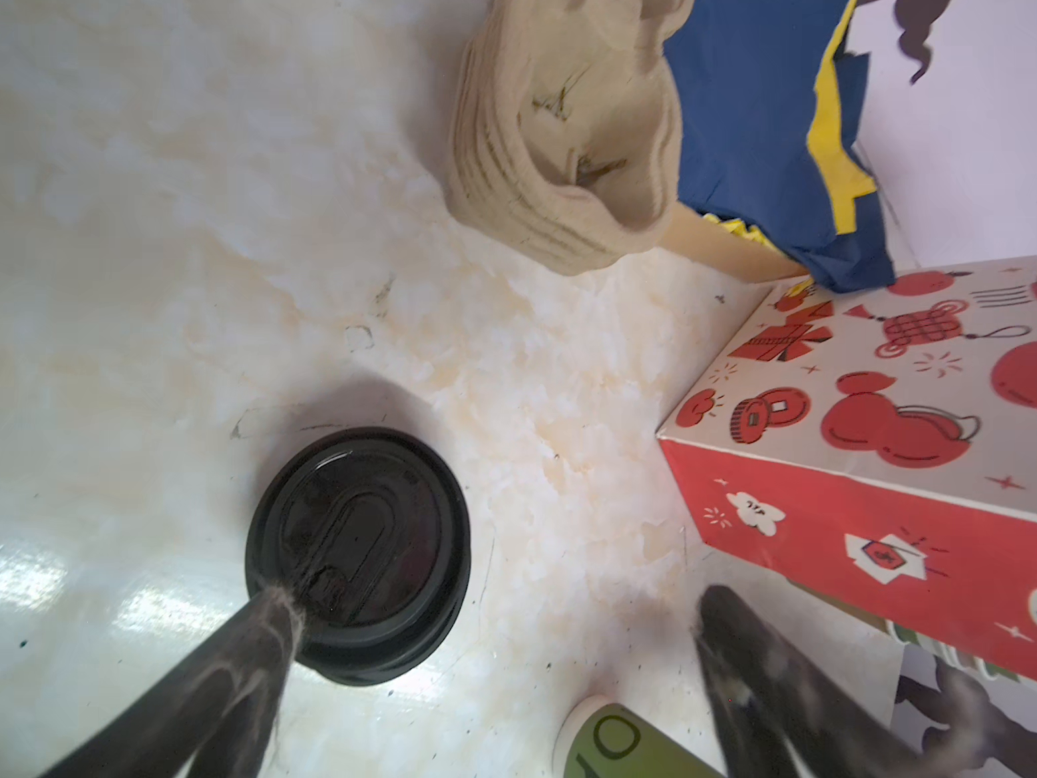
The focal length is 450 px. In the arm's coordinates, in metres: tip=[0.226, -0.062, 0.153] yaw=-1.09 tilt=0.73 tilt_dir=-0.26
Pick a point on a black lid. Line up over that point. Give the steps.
Black lid: at (360, 524)
Where the gripper would land: (347, 502)
Offset right in the picture ≈ 0.005 m
Offset up in the picture ≈ -0.008 m
Picture right, in the arm's axes = (cos(yaw), sin(yaw)) = (cos(-1.09), sin(-1.09)) = (0.462, -0.887)
Picture up, in the arm's axes = (-sin(yaw), cos(yaw)) = (0.887, 0.462)
Move = offset right × picture right + offset up × picture up = 0.005 × (0.462, -0.887) + (-0.008) × (0.887, 0.462) = (-0.005, -0.008) m
Goal = tip + move = (0.226, -0.062) + (-0.005, -0.008) = (0.221, -0.070) m
Distance to move = √((-0.005)² + (-0.008)²) = 0.009 m
Lined up before moving (within 0.02 m)? 0.009 < 0.02, so yes
